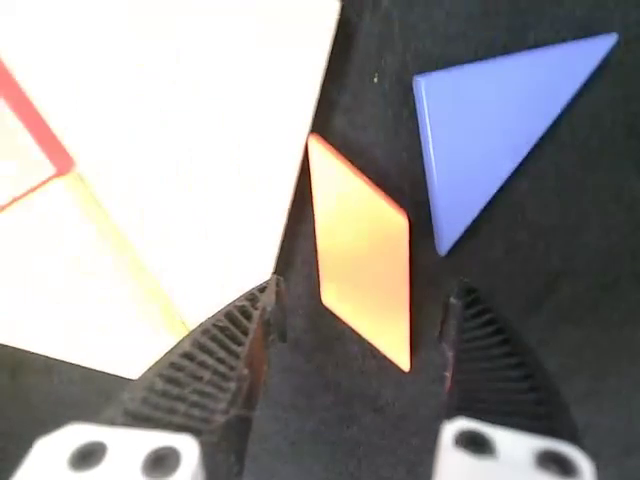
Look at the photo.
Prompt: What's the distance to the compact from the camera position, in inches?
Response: I can't see the compact here.

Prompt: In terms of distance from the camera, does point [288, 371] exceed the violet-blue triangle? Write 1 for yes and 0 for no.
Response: 1

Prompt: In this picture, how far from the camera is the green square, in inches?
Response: This image doesn't seem to have a green square in it.

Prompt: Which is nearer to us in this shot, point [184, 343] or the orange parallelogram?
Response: The closer one is point [184, 343].

